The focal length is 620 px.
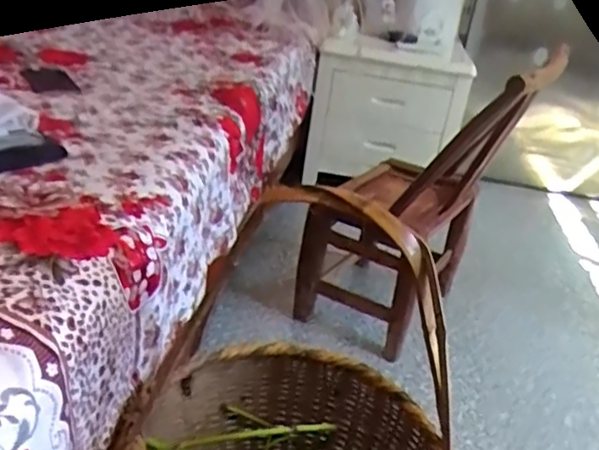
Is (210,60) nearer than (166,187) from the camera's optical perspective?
No

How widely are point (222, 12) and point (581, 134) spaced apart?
4.357ft

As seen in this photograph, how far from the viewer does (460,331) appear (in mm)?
1408

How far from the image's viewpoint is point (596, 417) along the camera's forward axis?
4.097ft

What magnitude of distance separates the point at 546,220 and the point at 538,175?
255mm

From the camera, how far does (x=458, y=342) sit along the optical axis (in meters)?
1.353

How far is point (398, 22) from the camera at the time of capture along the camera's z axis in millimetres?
1953

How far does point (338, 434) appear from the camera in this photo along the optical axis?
35.05 inches

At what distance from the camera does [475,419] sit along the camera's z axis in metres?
1.186

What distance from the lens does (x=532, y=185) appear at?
239.2 cm

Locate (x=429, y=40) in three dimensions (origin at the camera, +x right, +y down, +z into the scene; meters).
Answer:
(0.426, -0.606, 2.017)

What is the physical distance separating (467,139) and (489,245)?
33.59 inches

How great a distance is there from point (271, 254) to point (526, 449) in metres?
0.706

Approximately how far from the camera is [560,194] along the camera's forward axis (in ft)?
7.657

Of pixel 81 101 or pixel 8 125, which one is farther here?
pixel 81 101

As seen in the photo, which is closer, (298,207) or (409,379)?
(409,379)

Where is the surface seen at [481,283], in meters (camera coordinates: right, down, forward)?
(0.491, 0.158, 1.658)

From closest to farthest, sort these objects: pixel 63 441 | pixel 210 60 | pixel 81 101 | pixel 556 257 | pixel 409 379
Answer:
pixel 63 441 → pixel 81 101 → pixel 409 379 → pixel 210 60 → pixel 556 257

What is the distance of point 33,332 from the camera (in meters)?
0.524

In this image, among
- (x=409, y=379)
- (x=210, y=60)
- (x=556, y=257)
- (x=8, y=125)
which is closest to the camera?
(x=8, y=125)

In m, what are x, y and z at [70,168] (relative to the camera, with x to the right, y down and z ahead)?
(-0.296, -0.073, 0.795)

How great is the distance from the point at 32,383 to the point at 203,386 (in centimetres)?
36.7

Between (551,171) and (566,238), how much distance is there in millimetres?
420
